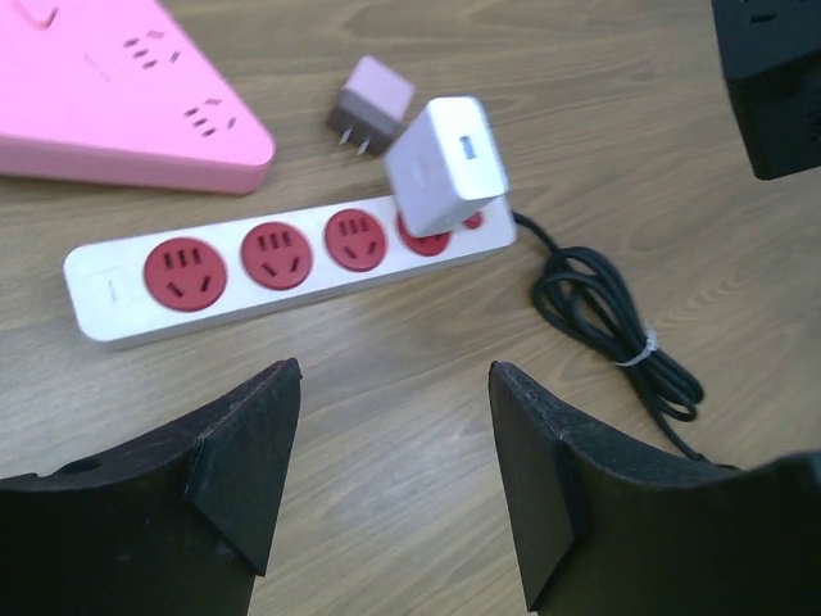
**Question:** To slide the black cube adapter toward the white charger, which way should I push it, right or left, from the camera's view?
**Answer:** left

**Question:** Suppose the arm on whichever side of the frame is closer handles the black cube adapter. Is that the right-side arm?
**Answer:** yes

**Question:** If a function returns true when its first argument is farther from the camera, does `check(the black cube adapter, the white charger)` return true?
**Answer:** no

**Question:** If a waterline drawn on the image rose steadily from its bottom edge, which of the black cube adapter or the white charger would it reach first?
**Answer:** the white charger

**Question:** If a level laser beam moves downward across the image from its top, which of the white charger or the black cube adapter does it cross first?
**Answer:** the black cube adapter

